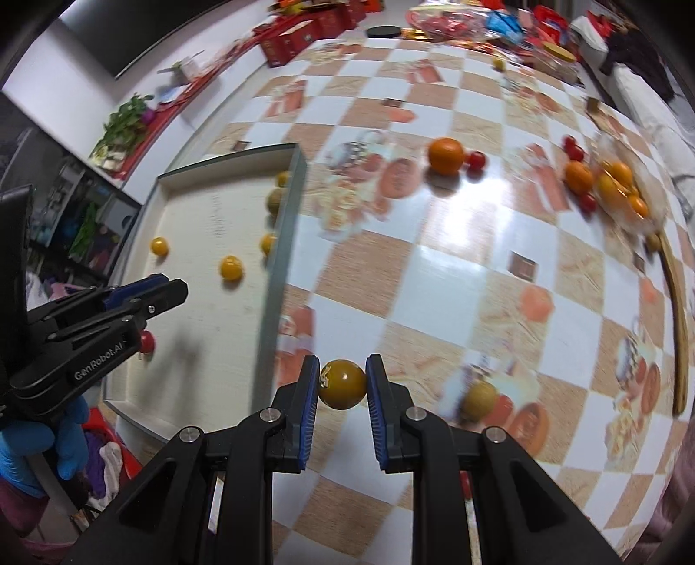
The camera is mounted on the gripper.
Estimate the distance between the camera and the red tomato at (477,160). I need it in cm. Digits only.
20.0
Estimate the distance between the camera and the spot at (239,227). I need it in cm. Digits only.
24.6
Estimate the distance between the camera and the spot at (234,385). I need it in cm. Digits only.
20.4
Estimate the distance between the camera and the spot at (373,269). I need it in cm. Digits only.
20.9
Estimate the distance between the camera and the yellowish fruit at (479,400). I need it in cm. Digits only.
14.6
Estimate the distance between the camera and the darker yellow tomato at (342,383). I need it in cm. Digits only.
10.8
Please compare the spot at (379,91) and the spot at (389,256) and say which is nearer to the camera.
spot at (389,256)
